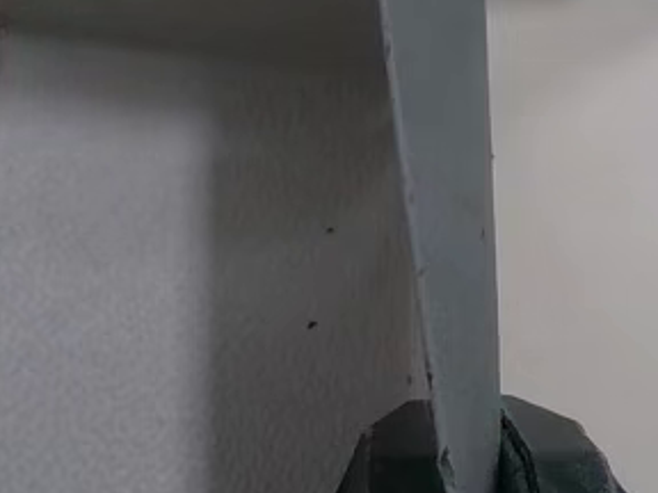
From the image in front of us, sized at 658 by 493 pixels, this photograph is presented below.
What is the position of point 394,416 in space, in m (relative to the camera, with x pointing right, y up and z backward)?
(0.007, -0.017, -0.088)

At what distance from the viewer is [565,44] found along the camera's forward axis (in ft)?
0.406

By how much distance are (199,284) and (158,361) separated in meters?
0.011

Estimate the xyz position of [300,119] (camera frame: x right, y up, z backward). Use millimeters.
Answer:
(-4, 17, -125)

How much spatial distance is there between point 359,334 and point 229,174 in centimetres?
2.9

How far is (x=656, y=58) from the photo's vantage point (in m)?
0.126

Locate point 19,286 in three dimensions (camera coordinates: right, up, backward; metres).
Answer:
(-0.038, -0.005, -0.112)

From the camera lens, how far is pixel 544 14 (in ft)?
0.410

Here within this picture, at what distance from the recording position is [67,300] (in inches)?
4.40

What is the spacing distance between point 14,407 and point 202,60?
54mm

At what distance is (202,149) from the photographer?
0.402 feet

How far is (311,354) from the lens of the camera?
0.109m

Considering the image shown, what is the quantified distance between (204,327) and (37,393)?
0.021 meters

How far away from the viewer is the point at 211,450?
0.337 ft

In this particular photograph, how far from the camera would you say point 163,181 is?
0.120 metres

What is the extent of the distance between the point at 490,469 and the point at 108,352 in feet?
0.169

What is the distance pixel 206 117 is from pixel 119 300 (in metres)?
0.029

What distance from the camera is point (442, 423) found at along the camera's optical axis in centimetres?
7.6
